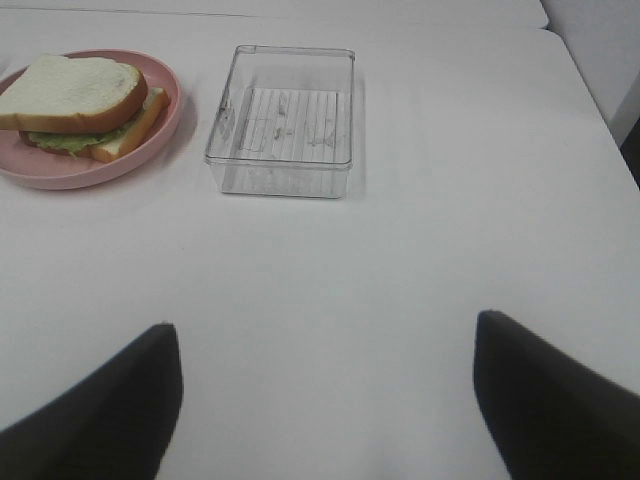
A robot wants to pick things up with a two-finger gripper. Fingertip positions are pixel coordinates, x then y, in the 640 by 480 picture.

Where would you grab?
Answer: [[207, 120], [246, 121]]

